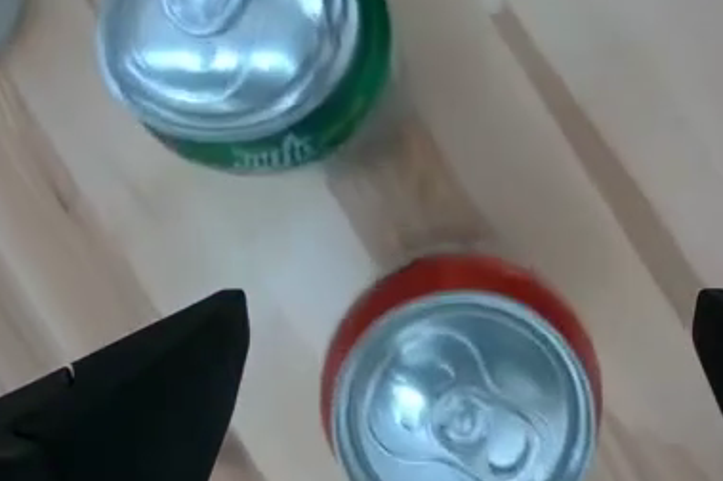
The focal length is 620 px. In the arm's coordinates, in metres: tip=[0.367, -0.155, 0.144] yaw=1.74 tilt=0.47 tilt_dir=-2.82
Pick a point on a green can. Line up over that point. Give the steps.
Green can: pixel (241, 39)
Where the gripper would land: (472, 315)
Error right in the picture ≈ -0.043 m
Error up in the picture ≈ 0.052 m
Picture right, in the arm's axes = (cos(yaw), sin(yaw)) = (cos(1.74), sin(1.74)) = (-0.168, 0.986)
Picture up, in the arm's axes = (-sin(yaw), cos(yaw)) = (-0.986, -0.168)
Move = error right * picture right + error up * picture up = -0.043 * (-0.168, 0.986) + 0.052 * (-0.986, -0.168) = (-0.044, -0.051) m
Target = tip + move = (0.367, -0.155) + (-0.044, -0.051) = (0.323, -0.206) m
Distance to move = sqrt((-0.044)^2 + (-0.051)^2) = 0.067 m
Lined up already (within 0.02 m)? 0.067 >= 0.02, so no
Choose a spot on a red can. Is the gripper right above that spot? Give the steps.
Red can: pixel (456, 411)
Where the gripper would land: (472, 315)
Error right in the picture ≈ -0.004 m
Error up in the picture ≈ -0.019 m
Picture right, in the arm's axes = (cos(yaw), sin(yaw)) = (cos(1.74), sin(1.74)) = (-0.168, 0.986)
Picture up, in the arm's axes = (-sin(yaw), cos(yaw)) = (-0.986, -0.168)
Move = error right * picture right + error up * picture up = -0.004 * (-0.168, 0.986) + (-0.019) * (-0.986, -0.168) = (0.019, -0.001) m
Target = tip + move = (0.367, -0.155) + (0.019, -0.001) = (0.386, -0.156) m
Distance to move = sqrt(0.019^2 + (-0.001)^2) = 0.019 m
Lined up (within 0.02 m)? 0.019 < 0.02, so yes
